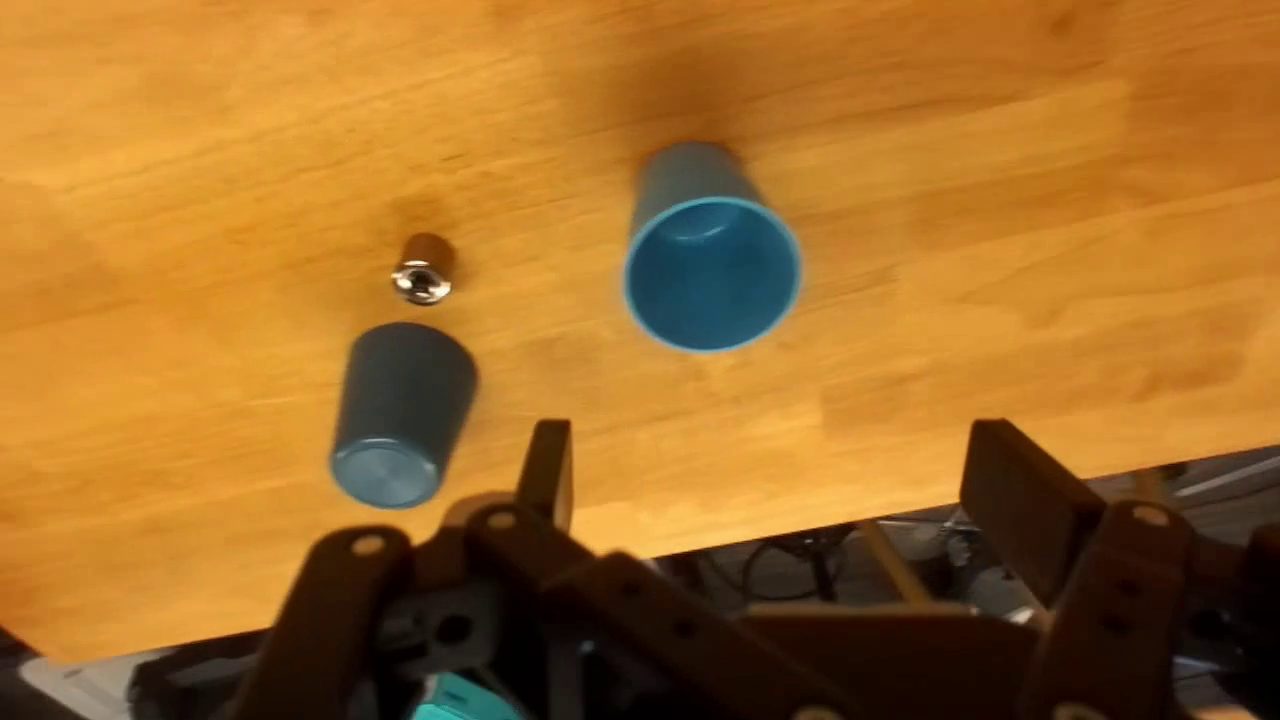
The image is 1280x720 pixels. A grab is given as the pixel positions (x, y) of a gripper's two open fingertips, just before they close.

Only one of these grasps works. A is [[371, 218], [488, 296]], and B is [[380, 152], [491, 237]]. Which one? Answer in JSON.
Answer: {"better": "A", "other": "misses"}

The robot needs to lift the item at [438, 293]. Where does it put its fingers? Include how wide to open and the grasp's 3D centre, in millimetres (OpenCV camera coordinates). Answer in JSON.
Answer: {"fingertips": [[379, 246], [474, 281]], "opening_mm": 50, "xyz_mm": [-113, -52, 382]}

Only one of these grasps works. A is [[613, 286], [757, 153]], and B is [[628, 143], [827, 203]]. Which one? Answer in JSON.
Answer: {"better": "A", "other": "slips"}

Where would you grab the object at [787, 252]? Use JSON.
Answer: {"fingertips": [[604, 276], [807, 233]]}

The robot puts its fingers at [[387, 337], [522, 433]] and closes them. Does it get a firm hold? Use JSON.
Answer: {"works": false, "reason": "misses"}

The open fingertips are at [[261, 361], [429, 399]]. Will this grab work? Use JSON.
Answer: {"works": false, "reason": "finger_hits_object"}

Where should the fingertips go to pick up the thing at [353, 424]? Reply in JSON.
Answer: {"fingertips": [[319, 404], [474, 445]]}

